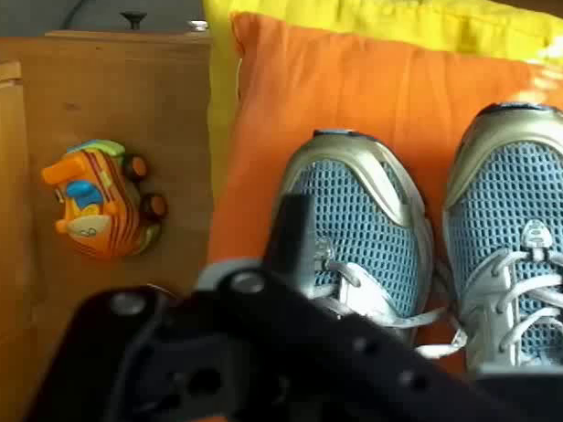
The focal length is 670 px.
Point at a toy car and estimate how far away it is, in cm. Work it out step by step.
Location: (113, 216)
Endpoints: (76, 146), (129, 255)
Apparent span = √((129 − 76)² + (255 − 146)²) = 121 px
Real span ≈ 11.6 cm
Distance from the camera = focal length × real span / apparent span = 670 × 11.6 / 121 = 64.2 cm
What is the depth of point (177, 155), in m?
0.66
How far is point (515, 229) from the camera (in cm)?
33.1
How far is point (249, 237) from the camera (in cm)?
43.8
